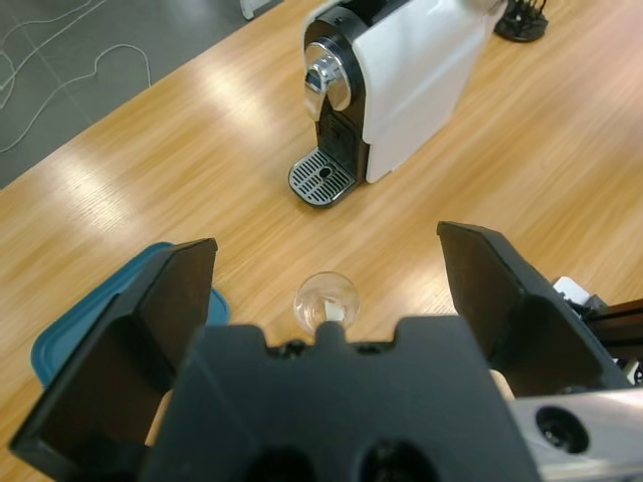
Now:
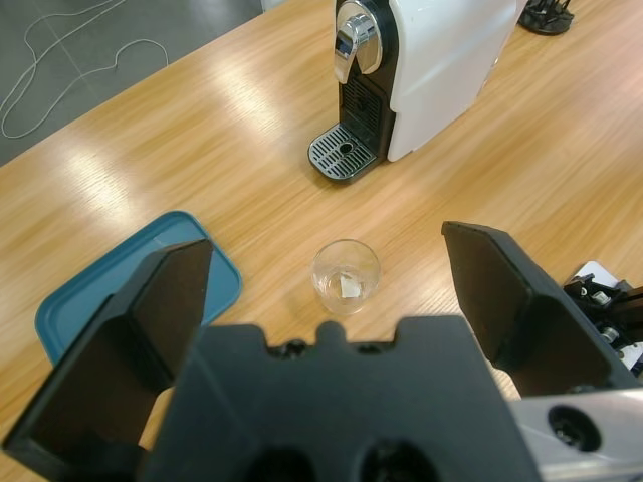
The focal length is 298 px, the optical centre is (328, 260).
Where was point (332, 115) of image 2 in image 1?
[310, 139]
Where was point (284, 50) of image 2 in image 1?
[262, 69]
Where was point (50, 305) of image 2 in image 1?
[45, 341]
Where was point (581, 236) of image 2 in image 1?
[555, 249]
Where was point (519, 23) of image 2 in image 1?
[495, 32]
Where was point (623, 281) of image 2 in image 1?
[594, 296]
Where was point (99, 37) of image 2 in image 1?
[78, 44]
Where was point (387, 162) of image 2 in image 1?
[366, 183]
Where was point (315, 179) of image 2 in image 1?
[297, 203]
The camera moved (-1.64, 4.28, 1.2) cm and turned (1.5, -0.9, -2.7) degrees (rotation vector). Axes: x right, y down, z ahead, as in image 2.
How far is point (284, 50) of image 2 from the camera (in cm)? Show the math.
Same point in image 1: (262, 69)
Lens distortion: small
Without the rotation = (262, 69) rotated by (-1.5, 0.9, 2.7) degrees = (277, 78)
Shift in y = 78 - 50 = 28 px
Pixels from centre = 78 - 260 = -182 px
Depth = (focal length * move down - pixels from centre * move ahead) / shift = (298 * 4.28 - (-182) * 1.2) / 28 = (1275.44 - (-218.4)) / 28 = 1493.84 / 28 = 53.4 cm
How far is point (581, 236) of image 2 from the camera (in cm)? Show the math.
Same point in image 1: (555, 249)
Lens distortion: small
Without the rotation = (555, 249) rotated by (-1.5, 0.9, 2.7) degrees = (563, 268)
Shift in y = 268 - 236 = 32 px
Pixels from centre = 268 - 260 = 8 px
Depth = (focal length * move down - pixels from centre * move ahead) / shift = (298 * 4.28 - 8 * 1.2) / 32 = (1275.44 - 9.6) / 32 = 1265.84 / 32 = 39.6 cm
